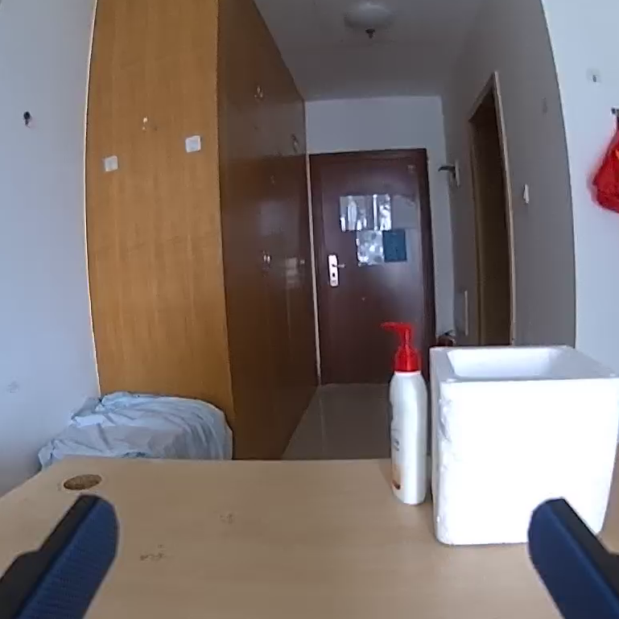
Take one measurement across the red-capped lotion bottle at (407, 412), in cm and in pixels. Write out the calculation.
Actual size ≈ 20.0 cm
Edge pixels: (403, 323), (413, 505)
Size in the image = sqrt((413 - 403)^2 + (505 - 323)^2) = 182 px
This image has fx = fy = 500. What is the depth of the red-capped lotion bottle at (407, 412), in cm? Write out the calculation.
Depth = focal length * actual size / size in the image = 500 * 20.0 / 182 = 54.9 cm
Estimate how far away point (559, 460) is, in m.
0.393
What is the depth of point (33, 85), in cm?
133.0
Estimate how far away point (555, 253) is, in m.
1.695
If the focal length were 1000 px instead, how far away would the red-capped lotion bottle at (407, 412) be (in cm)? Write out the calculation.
Depth = focal length * actual size / size in the image = 1000 * 20.0 / 182 = 109.9 cm
